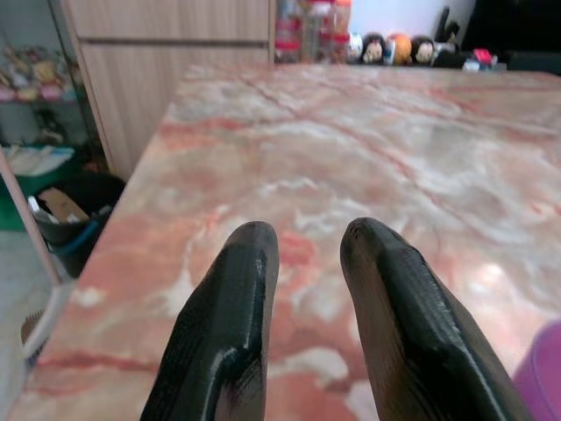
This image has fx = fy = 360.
Could you estimate how far the surface at (x=386, y=82) is from the camera?
=> 73.3 centimetres
Work out whether the surface at (x=226, y=153) or the surface at (x=515, y=340) is the more distant one.
=> the surface at (x=226, y=153)
Looking at this photo, what's the depth of the surface at (x=309, y=30)?
=> 134.3 centimetres
Tell me which of the surface at (x=511, y=246) and the surface at (x=141, y=53) sits nearer to the lens.
=> the surface at (x=511, y=246)
the depth at the surface at (x=405, y=264)?
=> 7.2 centimetres
Find the real distance, not the image one, between the surface at (x=226, y=153) and the surface at (x=386, y=82).
=> 45.9 centimetres
